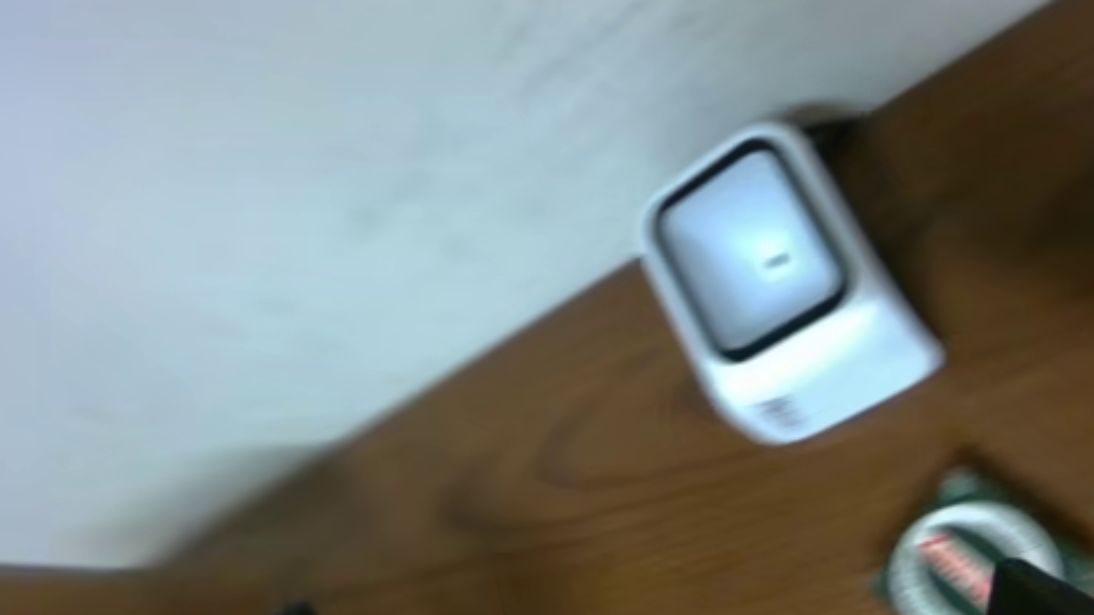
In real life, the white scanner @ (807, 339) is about 134 mm long.
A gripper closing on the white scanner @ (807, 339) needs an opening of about 87 mm.
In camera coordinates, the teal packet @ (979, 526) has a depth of 310 mm.
